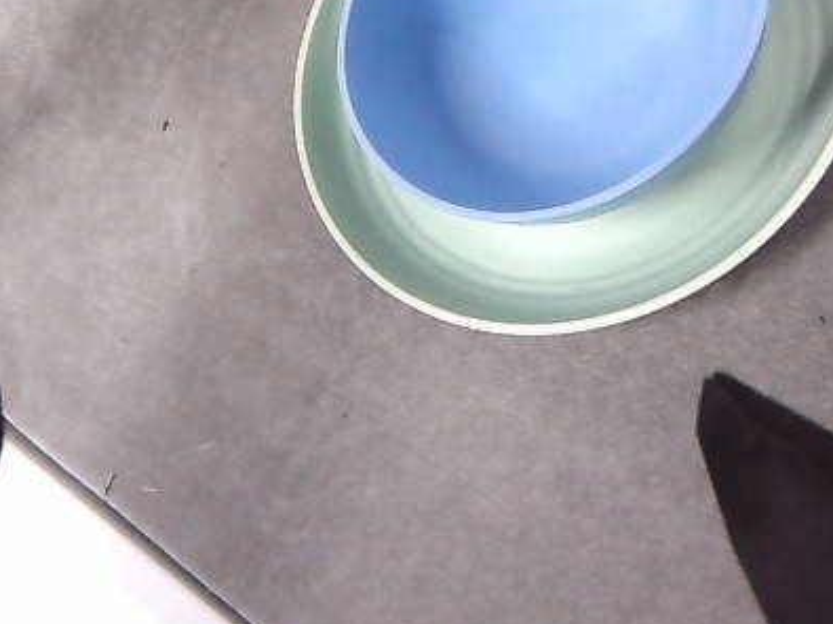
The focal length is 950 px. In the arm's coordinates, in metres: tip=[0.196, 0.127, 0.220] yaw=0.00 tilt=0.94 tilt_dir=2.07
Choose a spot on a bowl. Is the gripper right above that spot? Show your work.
Bowl: at (555, 11)
Going straight down, the gripper lands at: (724, 517)
Offset right in the image ≈ -0.030 m
Offset up in the image ≈ 0.175 m
Image right, in the arm's axes = (cos(yaw), sin(yaw)) = (cos(0.00), sin(0.00)) = (1.000, 0.000)
Image up, in the arm's axes = (-sin(yaw), cos(yaw)) = (0.000, 1.000)
Move = offset right * image right + offset up * image up = -0.030 * (1.000, 0.000) + 0.175 * (0.000, 1.000) = (-0.030, 0.175) m
Goal = tip + move = (0.196, 0.127) + (-0.030, 0.175) = (0.166, 0.302) m
Length of the move = sqrt((-0.030)^2 + 0.175^2) = 0.178 m
Lined up (within 0.02 m)? 0.178 >= 0.02, so no
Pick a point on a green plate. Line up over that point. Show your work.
Green plate: at (597, 270)
Going straight down, the gripper lands at: (724, 517)
Offset right in the image ≈ -0.026 m
Offset up in the image ≈ 0.076 m
Image right, in the arm's axes = (cos(yaw), sin(yaw)) = (cos(0.00), sin(0.00)) = (1.000, 0.000)
Image up, in the arm's axes = (-sin(yaw), cos(yaw)) = (0.000, 1.000)
Move = offset right * image right + offset up * image up = -0.026 * (1.000, 0.000) + 0.076 * (0.000, 1.000) = (-0.026, 0.076) m
Goal = tip + move = (0.196, 0.127) + (-0.026, 0.076) = (0.170, 0.203) m
Length of the move = sqrt((-0.026)^2 + 0.076^2) = 0.080 m
Already lined up (within 0.02 m)? 0.080 >= 0.02, so no
